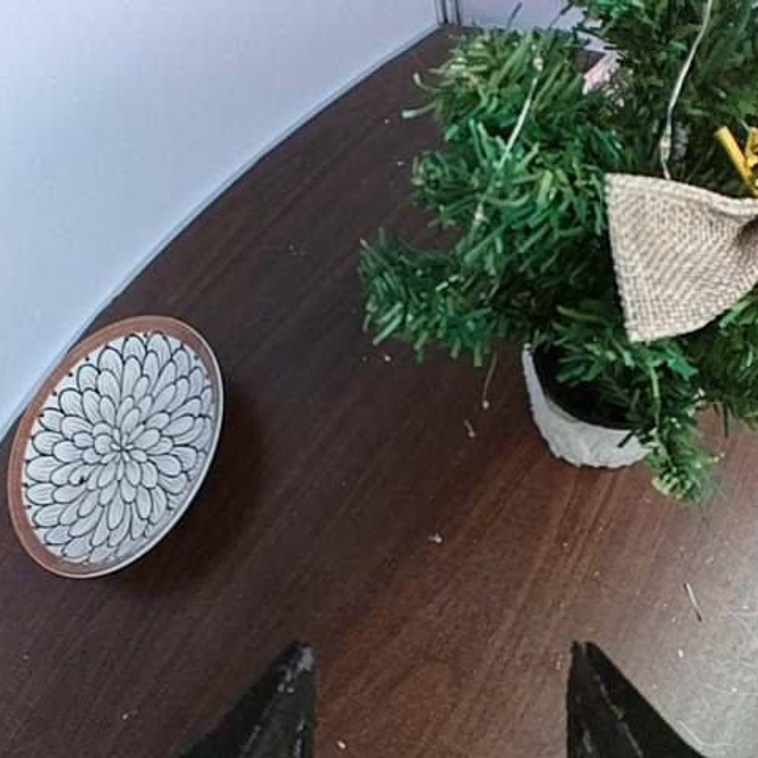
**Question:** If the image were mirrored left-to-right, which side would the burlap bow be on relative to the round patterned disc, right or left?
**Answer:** left

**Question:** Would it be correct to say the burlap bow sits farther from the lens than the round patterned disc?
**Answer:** no

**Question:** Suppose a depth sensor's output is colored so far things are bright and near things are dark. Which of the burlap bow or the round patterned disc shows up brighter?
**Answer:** the round patterned disc

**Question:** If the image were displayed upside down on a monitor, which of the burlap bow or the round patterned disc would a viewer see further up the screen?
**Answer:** the round patterned disc

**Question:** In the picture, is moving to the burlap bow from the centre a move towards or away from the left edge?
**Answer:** away from

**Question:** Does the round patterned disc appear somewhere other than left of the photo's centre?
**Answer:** no

